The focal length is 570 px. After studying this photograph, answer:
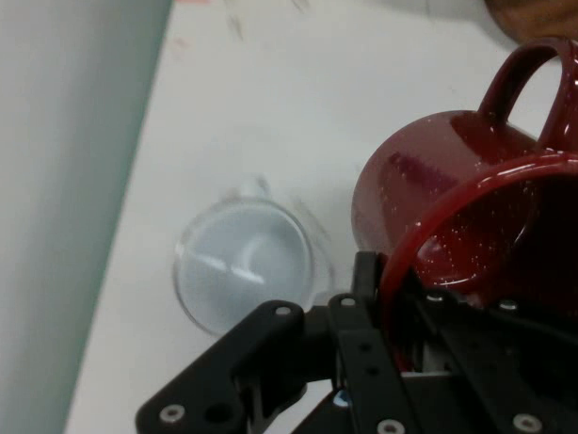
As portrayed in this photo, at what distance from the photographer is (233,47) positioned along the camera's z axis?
1.497 ft

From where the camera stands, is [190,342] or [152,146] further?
[152,146]

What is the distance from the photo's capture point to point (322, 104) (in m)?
0.423

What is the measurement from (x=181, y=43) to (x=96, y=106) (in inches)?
7.91

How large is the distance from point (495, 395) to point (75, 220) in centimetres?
49.0

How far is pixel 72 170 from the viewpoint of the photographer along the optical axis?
575 millimetres

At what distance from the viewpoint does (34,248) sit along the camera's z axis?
492 mm

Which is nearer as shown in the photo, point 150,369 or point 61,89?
point 150,369

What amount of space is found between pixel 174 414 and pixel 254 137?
0.335 meters

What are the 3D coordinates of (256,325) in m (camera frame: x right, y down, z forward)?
(-0.008, 0.026, 0.138)

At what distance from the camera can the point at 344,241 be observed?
1.281 ft

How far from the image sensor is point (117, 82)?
667 millimetres

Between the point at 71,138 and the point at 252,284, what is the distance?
30.5 centimetres

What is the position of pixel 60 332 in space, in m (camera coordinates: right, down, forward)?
(-0.186, 0.095, 0.469)

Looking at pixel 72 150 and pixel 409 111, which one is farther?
pixel 72 150

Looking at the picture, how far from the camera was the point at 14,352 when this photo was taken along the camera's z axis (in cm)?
45.5

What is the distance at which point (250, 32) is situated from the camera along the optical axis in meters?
0.455

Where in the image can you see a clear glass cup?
(243,265)
